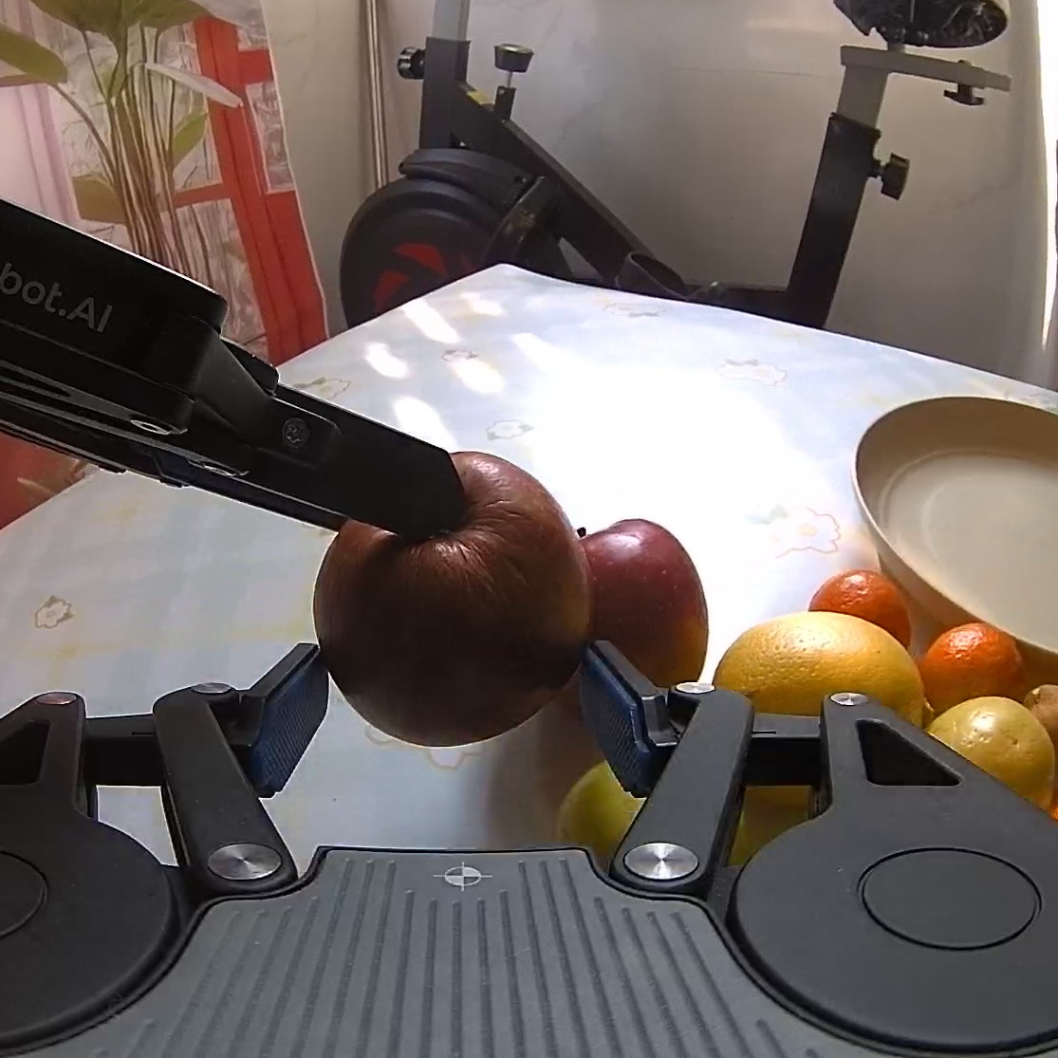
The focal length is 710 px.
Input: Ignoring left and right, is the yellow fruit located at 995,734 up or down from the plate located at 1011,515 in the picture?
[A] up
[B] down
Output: B
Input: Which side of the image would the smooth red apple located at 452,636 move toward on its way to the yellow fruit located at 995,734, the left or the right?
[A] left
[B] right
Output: B
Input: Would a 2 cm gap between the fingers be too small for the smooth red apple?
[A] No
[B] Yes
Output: B
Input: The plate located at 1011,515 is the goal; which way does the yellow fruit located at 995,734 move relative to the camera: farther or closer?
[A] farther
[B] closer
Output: A
